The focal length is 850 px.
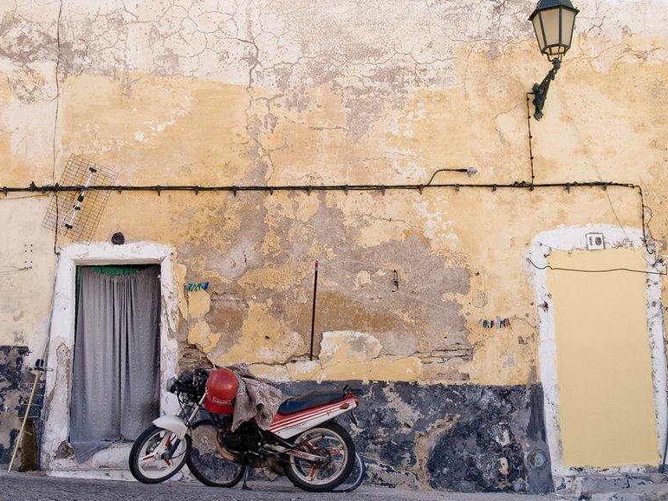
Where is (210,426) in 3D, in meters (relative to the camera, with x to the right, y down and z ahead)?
(-0.95, 1.34, 6.45)

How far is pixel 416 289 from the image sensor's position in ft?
25.2

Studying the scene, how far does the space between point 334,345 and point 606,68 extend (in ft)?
11.9

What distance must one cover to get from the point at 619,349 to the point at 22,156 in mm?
5650

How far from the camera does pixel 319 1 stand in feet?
26.3

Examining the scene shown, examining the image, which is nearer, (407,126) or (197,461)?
(197,461)

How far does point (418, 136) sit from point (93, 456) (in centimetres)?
408

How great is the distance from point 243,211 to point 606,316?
3397 mm

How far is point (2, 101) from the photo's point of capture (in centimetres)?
775

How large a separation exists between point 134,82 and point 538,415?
4740 mm

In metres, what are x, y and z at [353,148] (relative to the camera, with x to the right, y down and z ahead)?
(0.17, -0.94, 7.82)

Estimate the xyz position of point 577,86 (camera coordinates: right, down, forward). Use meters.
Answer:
(2.27, -1.53, 8.01)

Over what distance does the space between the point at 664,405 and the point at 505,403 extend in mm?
1421

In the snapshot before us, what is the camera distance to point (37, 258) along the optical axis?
7529 millimetres

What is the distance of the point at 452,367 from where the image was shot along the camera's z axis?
7562 mm

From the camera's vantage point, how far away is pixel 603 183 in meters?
7.85

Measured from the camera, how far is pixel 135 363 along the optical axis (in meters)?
7.64

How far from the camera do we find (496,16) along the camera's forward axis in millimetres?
8066

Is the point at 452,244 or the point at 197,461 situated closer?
the point at 197,461

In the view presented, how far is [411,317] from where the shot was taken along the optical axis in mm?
7624
